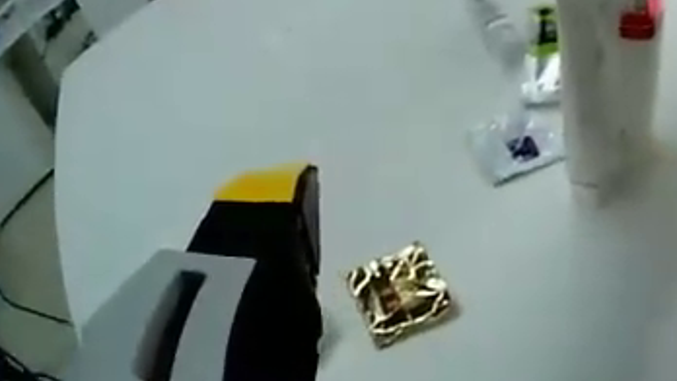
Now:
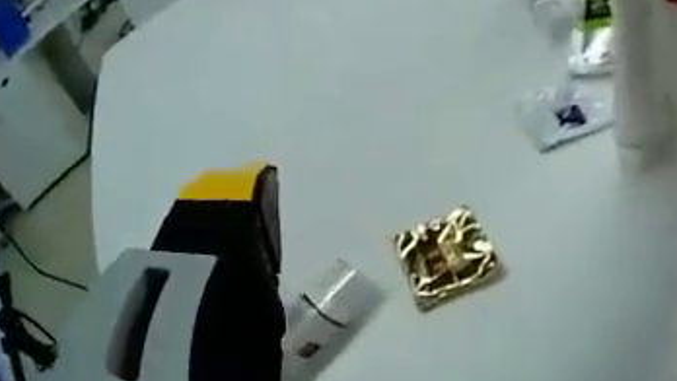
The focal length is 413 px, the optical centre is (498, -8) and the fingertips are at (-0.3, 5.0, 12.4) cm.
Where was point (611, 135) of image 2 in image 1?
[565, 170]
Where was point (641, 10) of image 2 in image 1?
[592, 49]
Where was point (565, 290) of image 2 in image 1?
[520, 328]
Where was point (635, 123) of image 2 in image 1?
[588, 161]
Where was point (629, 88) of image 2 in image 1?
[581, 126]
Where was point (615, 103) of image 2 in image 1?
[567, 140]
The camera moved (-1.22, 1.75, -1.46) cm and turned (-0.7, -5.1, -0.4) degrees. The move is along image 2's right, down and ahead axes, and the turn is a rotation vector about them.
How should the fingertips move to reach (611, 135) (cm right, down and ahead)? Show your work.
Same point in image 1: (565, 170)
Lens distortion: too large to triangulate
Estimated depth ≈ 29.8 cm
Right of the camera ≈ 8.7 cm
Down from the camera ≈ 11.0 cm
From the fingertips = (right, down, depth) - fingertips = (8.7, 11.0, 29.8) - (-0.3, 5.0, 12.4) = (9.0, 6.0, 17.4) cm
Is that point where the fingertips would close? no
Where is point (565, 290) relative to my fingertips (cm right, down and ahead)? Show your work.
Same point in image 1: (520, 328)
Lens distortion: too large to triangulate
Estimated depth ≈ 20.0 cm
Right of the camera ≈ 4.0 cm
Down from the camera ≈ 18.0 cm
From the fingertips = (right, down, depth) - fingertips = (4.0, 18.0, 20.0) - (-0.3, 5.0, 12.4) = (4.3, 13.0, 7.6) cm
Is that point where the fingertips would close? no
